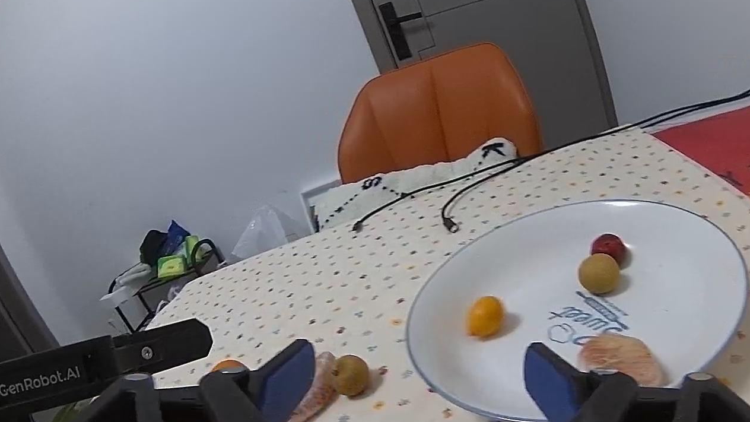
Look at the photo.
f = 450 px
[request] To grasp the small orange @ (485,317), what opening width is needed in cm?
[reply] ~2.4 cm.
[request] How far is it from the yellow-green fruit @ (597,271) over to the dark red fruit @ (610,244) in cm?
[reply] ~3.1 cm.
